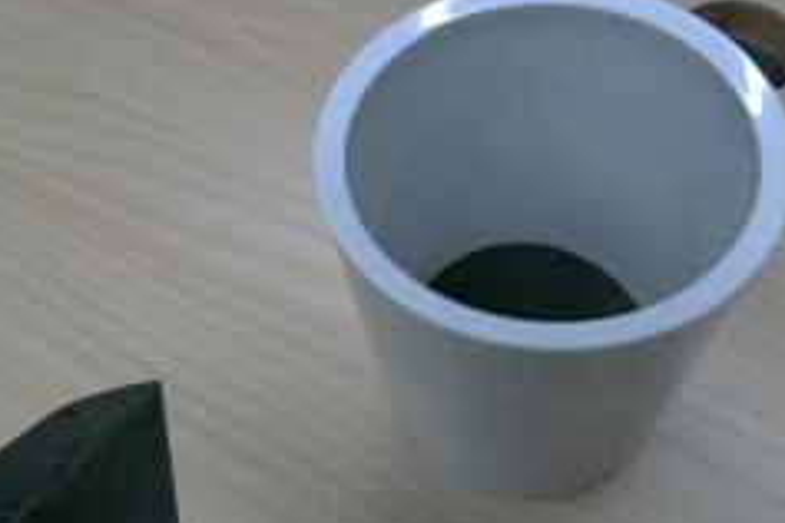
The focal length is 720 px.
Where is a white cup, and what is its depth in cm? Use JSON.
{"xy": [551, 117], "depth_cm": 17.2}
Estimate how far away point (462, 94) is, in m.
0.162
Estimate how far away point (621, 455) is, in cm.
18.4
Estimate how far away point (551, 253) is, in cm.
21.0
